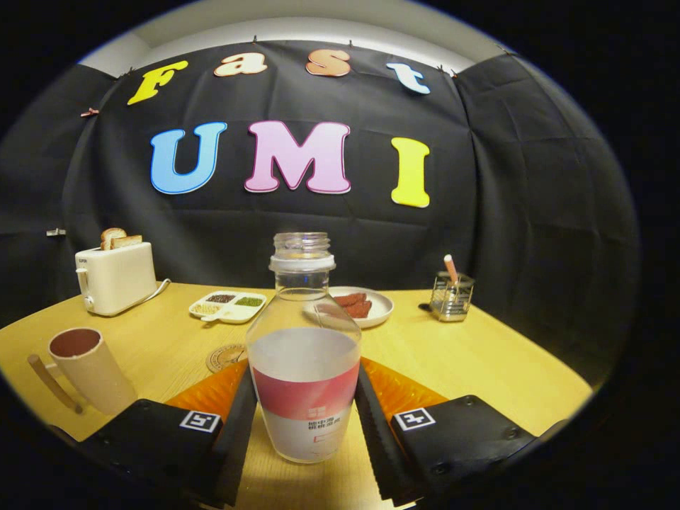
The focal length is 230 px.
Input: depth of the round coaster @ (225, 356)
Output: Around 0.247m.
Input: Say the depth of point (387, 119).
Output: That's 0.728m.
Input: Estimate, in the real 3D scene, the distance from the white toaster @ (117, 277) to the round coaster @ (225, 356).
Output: Best guess: 0.375m.
